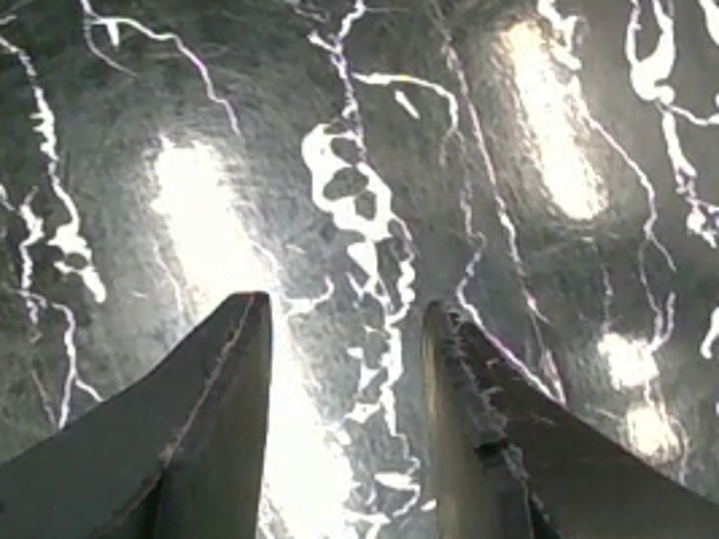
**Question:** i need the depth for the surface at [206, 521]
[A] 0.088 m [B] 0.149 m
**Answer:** A

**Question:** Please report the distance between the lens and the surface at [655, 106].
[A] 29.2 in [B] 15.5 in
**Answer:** B

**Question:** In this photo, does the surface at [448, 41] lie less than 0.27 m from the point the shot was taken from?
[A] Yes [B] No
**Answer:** B

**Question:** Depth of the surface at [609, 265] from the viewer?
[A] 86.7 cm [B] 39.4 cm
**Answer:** B

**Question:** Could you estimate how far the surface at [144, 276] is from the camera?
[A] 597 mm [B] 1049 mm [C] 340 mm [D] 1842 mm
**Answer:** C

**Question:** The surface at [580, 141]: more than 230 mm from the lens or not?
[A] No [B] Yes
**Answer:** B

